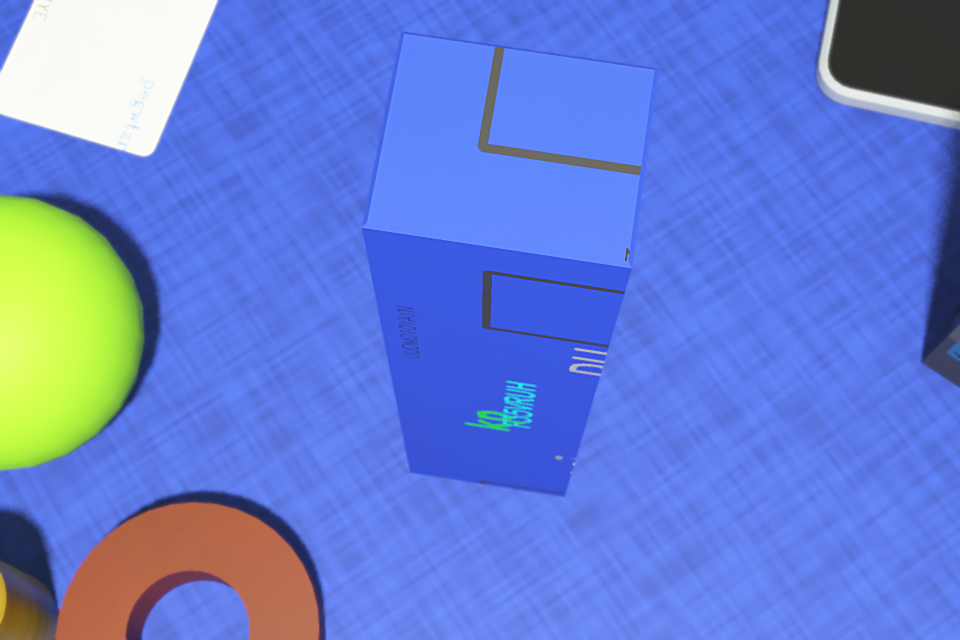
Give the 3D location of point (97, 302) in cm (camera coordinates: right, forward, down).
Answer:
(-9.7, 37.0, -0.4)

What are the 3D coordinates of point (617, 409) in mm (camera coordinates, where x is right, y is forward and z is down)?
(39, 418, 26)

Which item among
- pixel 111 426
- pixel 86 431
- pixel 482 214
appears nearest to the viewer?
pixel 482 214

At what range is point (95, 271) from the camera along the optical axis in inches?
14.70

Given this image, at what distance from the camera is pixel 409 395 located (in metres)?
0.331

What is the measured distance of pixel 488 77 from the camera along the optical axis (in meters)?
0.243

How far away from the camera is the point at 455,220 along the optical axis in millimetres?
235

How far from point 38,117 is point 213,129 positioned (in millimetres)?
53

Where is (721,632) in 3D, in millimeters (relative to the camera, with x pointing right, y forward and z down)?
(66, 398, 85)

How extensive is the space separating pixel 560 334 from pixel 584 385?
0.105 ft

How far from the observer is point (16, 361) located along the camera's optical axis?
0.357m

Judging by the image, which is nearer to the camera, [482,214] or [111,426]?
[482,214]

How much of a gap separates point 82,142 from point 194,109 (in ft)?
0.115

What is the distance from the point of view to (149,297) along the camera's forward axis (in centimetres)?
42.8

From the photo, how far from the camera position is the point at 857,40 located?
0.446m

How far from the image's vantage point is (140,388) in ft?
1.376

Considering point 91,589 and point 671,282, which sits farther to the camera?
point 671,282

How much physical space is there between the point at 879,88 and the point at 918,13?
0.029m

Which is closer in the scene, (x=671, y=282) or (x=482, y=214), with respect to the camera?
(x=482, y=214)

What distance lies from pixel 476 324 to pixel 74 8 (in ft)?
0.796

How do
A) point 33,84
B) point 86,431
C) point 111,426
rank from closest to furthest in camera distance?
1. point 86,431
2. point 111,426
3. point 33,84

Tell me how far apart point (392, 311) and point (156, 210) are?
0.183m

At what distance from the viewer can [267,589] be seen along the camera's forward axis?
38.3 cm
